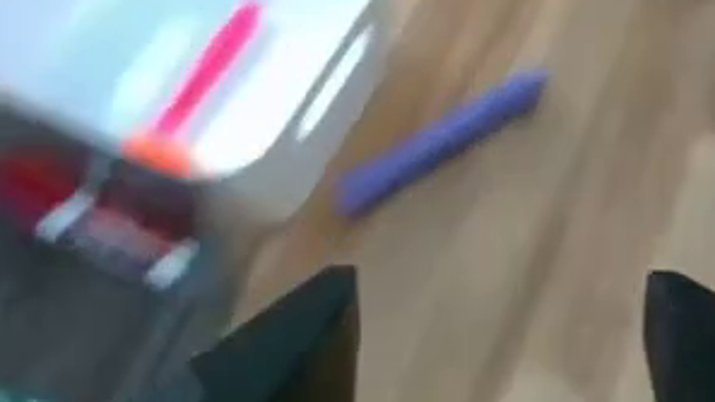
Query: Would you say the surface at 396,188 lies more than 8 in from where the camera is?
Options: Yes | No
Result: Yes
Query: What's the distance from my viewpoint to the surface at 651,188?
Options: 6.9 in | 64.1 in | 30.5 in | 14.5 in
Result: 14.5 in
Query: Assess if the surface at 646,51 is at a larger distance from the camera than the surface at 593,326.
Options: Yes | No
Result: Yes
